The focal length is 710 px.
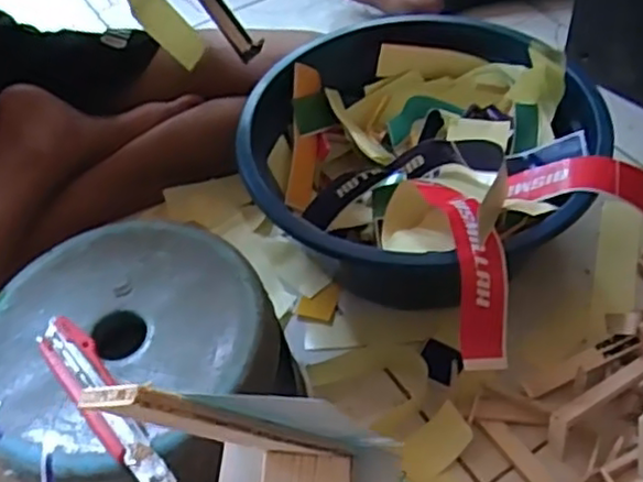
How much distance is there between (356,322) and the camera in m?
0.72

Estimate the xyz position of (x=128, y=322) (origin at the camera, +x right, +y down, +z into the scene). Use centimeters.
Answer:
(-15.0, 6.4, 56.1)

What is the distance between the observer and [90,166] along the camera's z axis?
0.80 metres

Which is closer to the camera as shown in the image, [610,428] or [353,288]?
[610,428]

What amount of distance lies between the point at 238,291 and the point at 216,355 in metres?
0.06

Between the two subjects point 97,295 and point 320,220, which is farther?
point 320,220

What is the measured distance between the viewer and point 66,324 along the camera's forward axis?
0.55 m

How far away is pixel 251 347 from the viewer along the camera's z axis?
52.6 cm

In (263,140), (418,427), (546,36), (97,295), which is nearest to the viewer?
(97,295)

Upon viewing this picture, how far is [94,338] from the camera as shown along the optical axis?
54.6 cm

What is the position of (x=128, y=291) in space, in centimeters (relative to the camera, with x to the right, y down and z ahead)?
(-15.3, 4.0, 57.4)

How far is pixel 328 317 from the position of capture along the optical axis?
725mm

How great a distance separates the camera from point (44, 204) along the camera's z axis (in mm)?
774

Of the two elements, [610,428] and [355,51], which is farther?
[355,51]

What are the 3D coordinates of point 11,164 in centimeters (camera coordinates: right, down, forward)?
(-33.1, -8.2, 77.8)

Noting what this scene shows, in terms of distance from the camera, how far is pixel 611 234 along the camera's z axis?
29.32 inches

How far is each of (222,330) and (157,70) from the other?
0.42 m

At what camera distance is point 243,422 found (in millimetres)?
127

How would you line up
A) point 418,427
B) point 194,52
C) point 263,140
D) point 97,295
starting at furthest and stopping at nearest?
1. point 194,52
2. point 263,140
3. point 418,427
4. point 97,295

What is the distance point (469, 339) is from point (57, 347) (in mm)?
316

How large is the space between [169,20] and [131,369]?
42.1cm

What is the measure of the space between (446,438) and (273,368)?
175 mm

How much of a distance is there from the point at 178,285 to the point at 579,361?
1.189 ft
